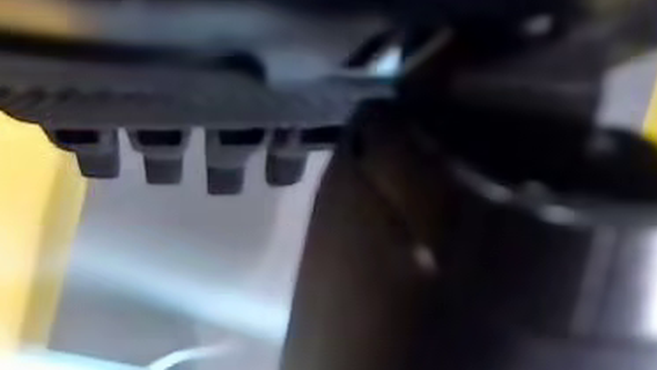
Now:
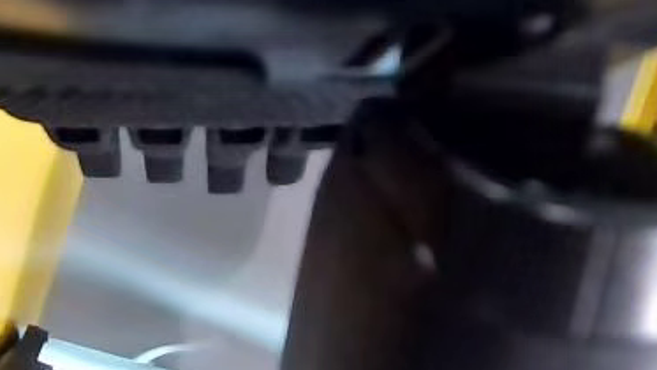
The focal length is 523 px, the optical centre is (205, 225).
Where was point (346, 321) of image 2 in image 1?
on the gripper
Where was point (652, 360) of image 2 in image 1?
on the gripper
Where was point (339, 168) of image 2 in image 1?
on the gripper
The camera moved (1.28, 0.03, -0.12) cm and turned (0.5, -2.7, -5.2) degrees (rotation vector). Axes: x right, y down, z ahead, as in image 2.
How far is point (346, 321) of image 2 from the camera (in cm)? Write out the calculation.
Same point in image 1: it moves with the camera, so can't triangulate
Depth ≈ 5.7 cm
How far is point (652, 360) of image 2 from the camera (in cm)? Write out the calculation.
Same point in image 1: it moves with the camera, so can't triangulate
Depth ≈ 4.5 cm
